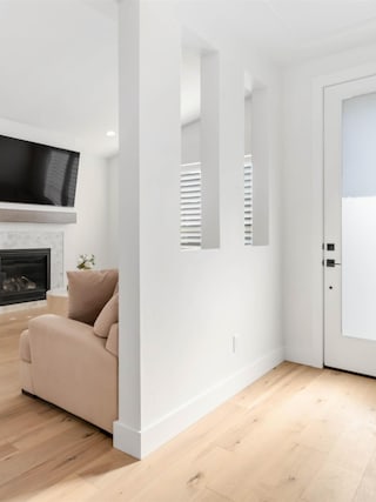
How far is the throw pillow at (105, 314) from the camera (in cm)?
219.1
